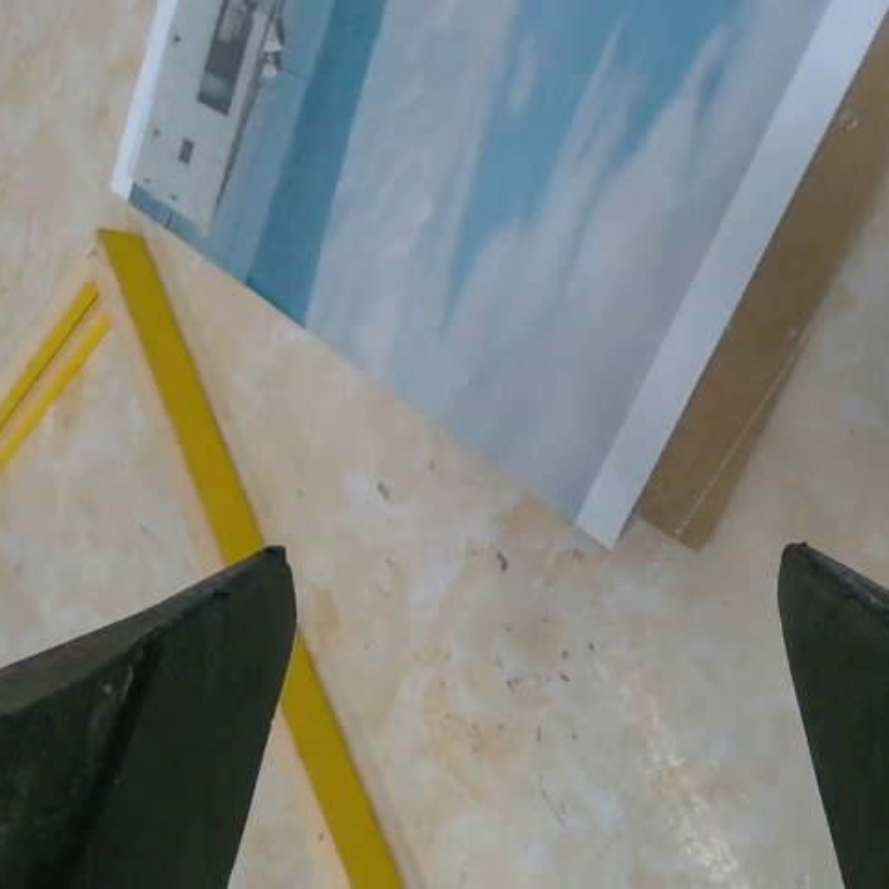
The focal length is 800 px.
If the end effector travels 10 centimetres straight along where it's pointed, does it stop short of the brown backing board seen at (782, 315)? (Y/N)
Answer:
N
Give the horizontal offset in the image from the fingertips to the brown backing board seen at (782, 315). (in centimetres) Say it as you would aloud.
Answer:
right: six centimetres
